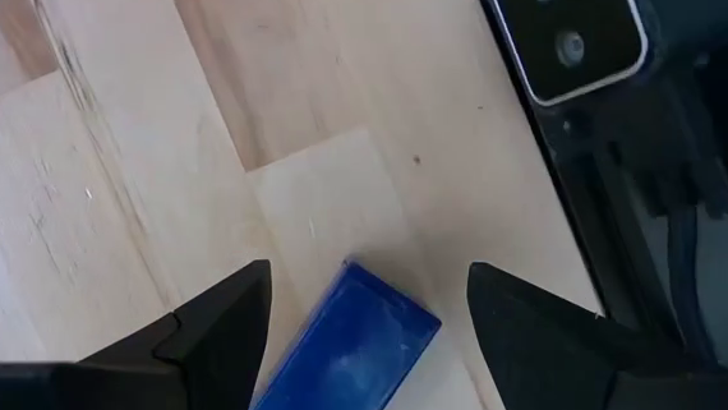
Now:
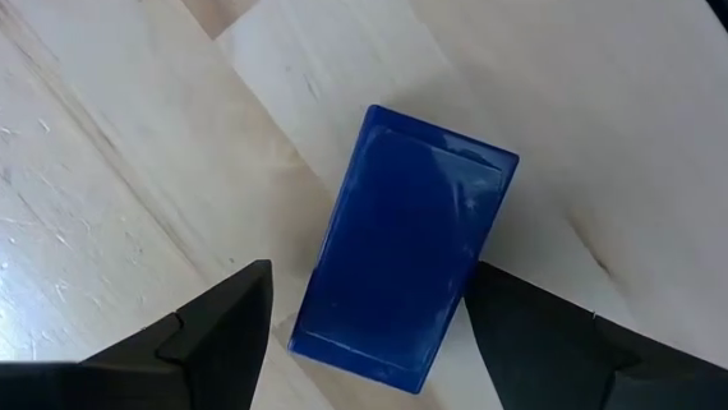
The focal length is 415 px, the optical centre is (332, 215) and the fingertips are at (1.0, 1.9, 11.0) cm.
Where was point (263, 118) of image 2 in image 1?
[267, 236]
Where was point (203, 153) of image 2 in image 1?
[212, 251]
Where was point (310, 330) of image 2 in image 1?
out of view
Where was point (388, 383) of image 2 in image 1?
out of view
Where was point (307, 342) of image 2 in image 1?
out of view
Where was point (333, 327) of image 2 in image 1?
out of view
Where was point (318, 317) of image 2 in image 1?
[274, 407]
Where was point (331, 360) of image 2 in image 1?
out of view
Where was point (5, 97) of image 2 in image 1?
[63, 164]
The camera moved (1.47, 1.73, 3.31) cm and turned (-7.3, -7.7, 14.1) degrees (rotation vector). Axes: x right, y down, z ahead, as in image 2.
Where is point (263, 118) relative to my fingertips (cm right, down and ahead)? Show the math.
Match in image 1: (267, 236)
Lens distortion: small
Corrected for the turn = (267, 236) rotated by (7.3, 7.7, -14.1) degrees = (323, 192)
Parallax in y = 192 - 118 = 74 px
Pixels from centre = 192 - 215 = -23 px
Depth = (focal length · move down - pixels from centre · move ahead) / parallax = (415 · 1.73 - (-23) · 3.31) / 74 = (717.95 - (-76.13)) / 74 = 794.08 / 74 = 10.7 cm
Right of the camera = (x - centre x) · depth / focal length = (263 - 332) · 10.7 / 415 = -1.8 cm
Down from the camera = (y - centre y) · depth / focal length = (118 - 215) · 10.7 / 415 = -2.5 cm
From the fingertips = (right, down, depth) - fingertips = (-1.8, -2.5, 10.7) - (1.0, 1.9, 11.0) = (-2.8, -4.4, -0.3) cm
Would closing now pinch that exact spot? no
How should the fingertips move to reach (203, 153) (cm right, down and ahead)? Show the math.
Match in image 1: (212, 251)
Lens distortion: small
Corrected for the turn = (212, 251) rotated by (7.3, 7.7, -14.1) degrees = (276, 219)
Parallax in x = 276 - 203 = 73 px
Pixels from centre = 276 - 332 = -56 px
Depth = (focal length · move right - pixels from centre · move ahead) / parallax = (415 · 1.47 - (-56) · 3.31) / 73 = (610.05 - (-185.36)) / 73 = 795.41 / 73 = 10.9 cm
Right of the camera = (x - centre x) · depth / focal length = (203 - 332) · 10.9 / 415 = -3.4 cm
Down from the camera = (y - centre y) · depth / focal length = (153 - 215) · 10.9 / 415 = -1.6 cm
From the fingertips = (right, down, depth) - fingertips = (-3.4, -1.6, 10.9) - (1.0, 1.9, 11.0) = (-4.4, -3.5, -0.1) cm
Would closing now pinch that exact spot? no
